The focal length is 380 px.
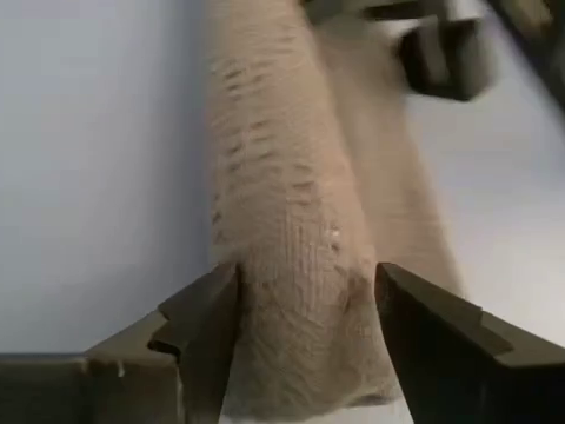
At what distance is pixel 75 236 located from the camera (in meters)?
0.148

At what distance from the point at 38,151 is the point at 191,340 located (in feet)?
0.429

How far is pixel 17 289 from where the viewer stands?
128 millimetres

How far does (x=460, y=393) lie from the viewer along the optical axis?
0.067 meters

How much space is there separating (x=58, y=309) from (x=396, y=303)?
11.7cm

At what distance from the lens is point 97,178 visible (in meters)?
0.162

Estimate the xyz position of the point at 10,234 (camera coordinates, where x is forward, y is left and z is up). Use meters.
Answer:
(0.133, 0.099, -0.008)

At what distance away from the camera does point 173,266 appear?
168 mm

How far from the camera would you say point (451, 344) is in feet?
0.227

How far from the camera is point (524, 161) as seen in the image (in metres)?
0.292

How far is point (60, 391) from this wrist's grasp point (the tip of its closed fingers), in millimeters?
80

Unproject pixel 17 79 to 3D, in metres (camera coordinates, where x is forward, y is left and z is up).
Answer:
(0.156, 0.112, 0.056)

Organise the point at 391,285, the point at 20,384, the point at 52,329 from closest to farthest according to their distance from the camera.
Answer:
the point at 20,384 → the point at 391,285 → the point at 52,329

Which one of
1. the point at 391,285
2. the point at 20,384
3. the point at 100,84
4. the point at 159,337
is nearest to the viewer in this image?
the point at 20,384

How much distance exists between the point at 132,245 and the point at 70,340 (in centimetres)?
4.4

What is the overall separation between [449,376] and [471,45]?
0.637ft

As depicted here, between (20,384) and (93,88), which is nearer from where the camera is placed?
(20,384)

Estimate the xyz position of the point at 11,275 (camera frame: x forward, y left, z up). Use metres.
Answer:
(0.129, 0.095, -0.022)

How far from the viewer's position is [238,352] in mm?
105

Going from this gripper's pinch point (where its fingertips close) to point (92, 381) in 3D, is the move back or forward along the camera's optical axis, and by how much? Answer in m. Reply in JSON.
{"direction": "back", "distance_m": 0.075}

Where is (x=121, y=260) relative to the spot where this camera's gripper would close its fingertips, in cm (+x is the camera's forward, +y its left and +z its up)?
(4.6, 7.3, -0.1)

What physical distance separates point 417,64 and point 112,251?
203 mm

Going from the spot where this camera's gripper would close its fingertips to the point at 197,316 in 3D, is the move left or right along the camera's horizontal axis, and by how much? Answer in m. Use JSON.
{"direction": "left", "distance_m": 0.022}

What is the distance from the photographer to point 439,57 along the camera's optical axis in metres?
0.218

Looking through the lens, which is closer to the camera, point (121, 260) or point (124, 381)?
point (124, 381)

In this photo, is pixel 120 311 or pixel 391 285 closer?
pixel 391 285
